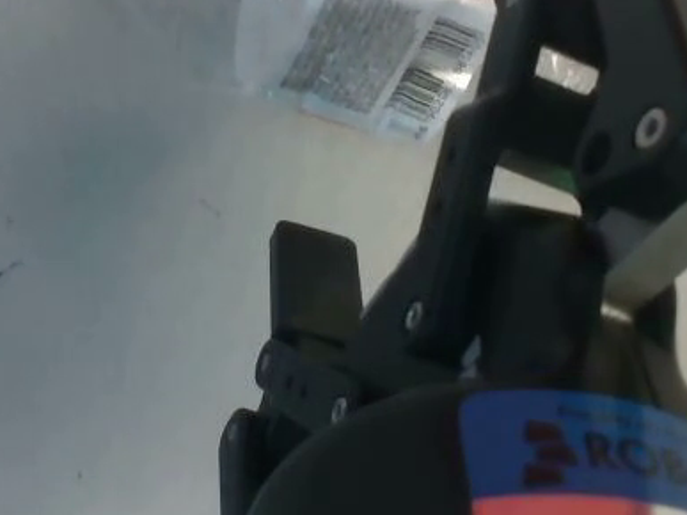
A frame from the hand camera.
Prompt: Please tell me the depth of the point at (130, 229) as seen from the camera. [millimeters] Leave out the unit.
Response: 365

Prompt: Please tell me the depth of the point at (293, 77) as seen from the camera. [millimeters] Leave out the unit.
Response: 258

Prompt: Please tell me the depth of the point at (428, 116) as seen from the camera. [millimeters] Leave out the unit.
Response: 270

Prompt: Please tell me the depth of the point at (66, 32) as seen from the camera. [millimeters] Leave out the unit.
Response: 308

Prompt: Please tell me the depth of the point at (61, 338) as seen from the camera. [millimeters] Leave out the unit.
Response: 400

